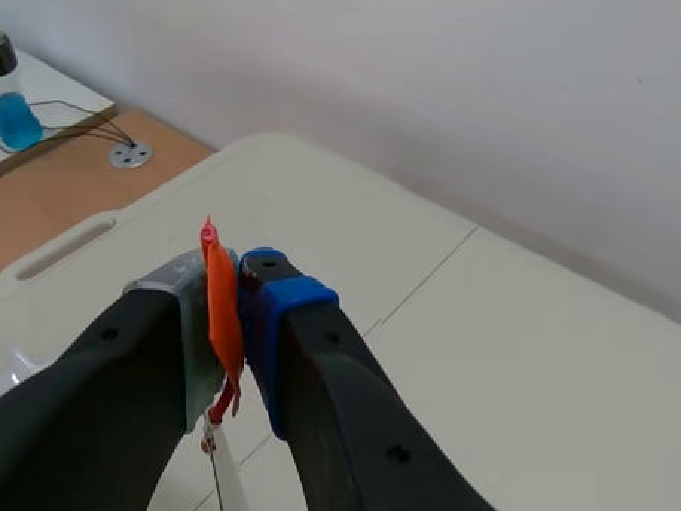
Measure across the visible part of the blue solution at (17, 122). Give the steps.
Actual size ≈ 9.4 cm
Opposite edges: (8, 92), (26, 147)
Apparent size = sqrt((26 - 8)^2 + (147 - 92)^2) = 58 px
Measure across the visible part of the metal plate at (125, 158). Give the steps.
Actual size ≈ 7.4 cm
Opposite edges: (109, 157), (152, 154)
Apparent size = sqrt((152 - 109)^2 + (157 - 154)^2) = 43 px
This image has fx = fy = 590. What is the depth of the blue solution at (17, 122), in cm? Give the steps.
Depth = focal length * actual size / apparent size = 590 * 9.4 / 58 = 95.6 cm
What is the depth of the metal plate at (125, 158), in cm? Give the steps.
Depth = focal length * actual size / apparent size = 590 * 7.4 / 43 = 101.5 cm
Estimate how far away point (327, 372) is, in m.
0.081
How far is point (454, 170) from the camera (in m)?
0.703
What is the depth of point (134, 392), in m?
0.088
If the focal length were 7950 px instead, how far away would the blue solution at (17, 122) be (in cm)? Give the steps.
Depth = focal length * actual size / apparent size = 7950 * 9.4 / 58 = 1288.4 cm
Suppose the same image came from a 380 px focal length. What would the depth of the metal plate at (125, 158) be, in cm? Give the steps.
Depth = focal length * actual size / apparent size = 380 * 7.4 / 43 = 65.4 cm
